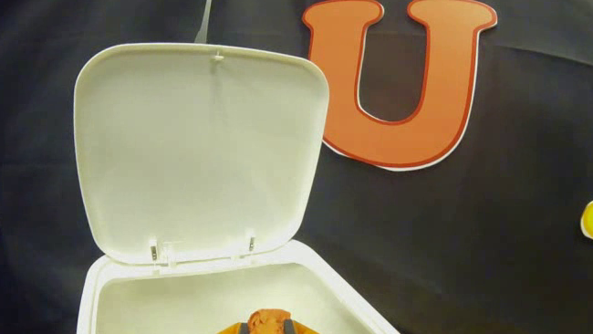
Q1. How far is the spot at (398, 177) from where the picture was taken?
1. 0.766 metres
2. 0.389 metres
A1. 2.

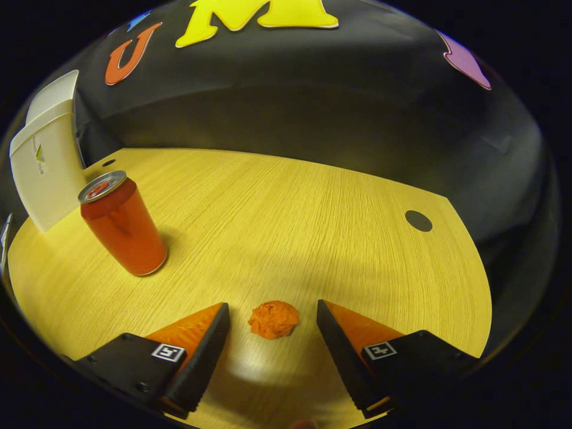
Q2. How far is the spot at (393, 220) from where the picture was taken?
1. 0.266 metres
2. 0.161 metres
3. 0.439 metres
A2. 1.

